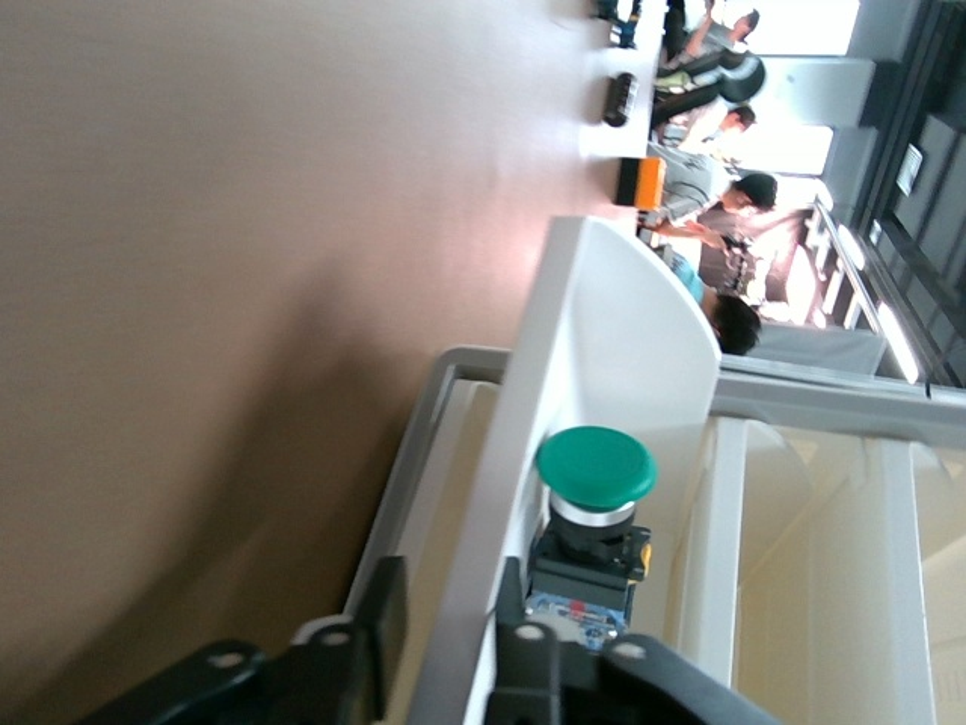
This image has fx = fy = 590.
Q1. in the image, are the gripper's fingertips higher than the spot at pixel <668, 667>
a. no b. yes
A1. b

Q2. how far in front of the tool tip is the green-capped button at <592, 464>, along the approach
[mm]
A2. 22 millimeters

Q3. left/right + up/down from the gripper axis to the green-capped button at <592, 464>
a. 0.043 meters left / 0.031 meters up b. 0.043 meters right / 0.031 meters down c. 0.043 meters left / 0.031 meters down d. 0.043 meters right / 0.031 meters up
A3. d

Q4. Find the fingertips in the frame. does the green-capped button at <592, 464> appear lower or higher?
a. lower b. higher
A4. b

